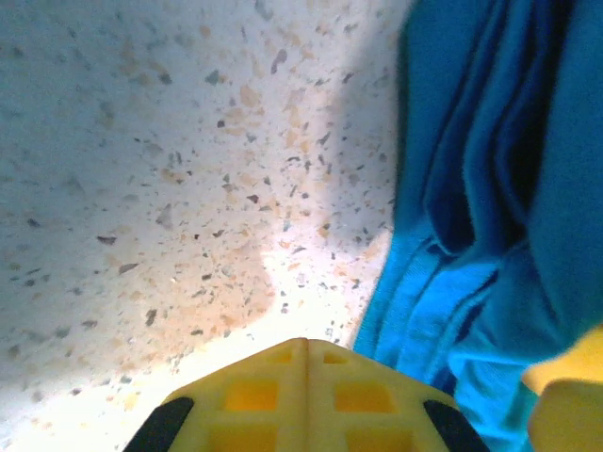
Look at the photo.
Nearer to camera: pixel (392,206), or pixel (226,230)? pixel (226,230)
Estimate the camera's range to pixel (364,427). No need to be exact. 57 mm
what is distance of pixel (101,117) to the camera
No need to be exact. 62 mm
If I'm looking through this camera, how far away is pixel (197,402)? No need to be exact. 62 mm
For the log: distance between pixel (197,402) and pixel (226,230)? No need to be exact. 36 mm
